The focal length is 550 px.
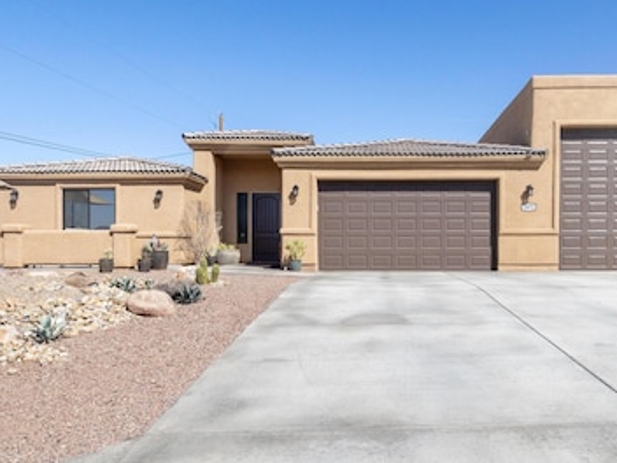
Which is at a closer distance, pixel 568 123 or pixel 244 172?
pixel 568 123

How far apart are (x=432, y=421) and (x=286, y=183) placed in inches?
589

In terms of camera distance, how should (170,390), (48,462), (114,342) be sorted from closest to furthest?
1. (48,462)
2. (170,390)
3. (114,342)

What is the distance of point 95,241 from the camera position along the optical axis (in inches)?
740

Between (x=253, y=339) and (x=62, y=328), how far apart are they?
7.76 feet

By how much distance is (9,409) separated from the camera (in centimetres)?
493

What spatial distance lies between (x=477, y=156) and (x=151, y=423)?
1545 centimetres

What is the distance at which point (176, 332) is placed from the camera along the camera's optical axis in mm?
7758

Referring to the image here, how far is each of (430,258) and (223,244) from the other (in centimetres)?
853

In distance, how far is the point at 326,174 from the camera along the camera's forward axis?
1840cm

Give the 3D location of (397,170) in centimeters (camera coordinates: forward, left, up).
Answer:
(1805, -295, 198)

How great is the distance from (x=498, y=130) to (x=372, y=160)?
378 inches

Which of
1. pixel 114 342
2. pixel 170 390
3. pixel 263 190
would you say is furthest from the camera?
pixel 263 190

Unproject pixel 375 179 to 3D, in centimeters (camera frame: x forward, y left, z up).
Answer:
(1819, -227, 170)

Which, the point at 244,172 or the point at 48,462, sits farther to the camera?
the point at 244,172

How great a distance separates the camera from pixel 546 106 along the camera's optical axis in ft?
59.1

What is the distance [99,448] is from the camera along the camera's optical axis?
4.04 m

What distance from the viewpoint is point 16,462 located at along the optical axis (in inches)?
153

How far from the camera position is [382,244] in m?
18.1

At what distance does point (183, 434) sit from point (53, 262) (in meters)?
16.5

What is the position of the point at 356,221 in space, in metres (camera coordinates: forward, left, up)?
(18.42, -1.66, 0.32)

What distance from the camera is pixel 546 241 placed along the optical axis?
690 inches
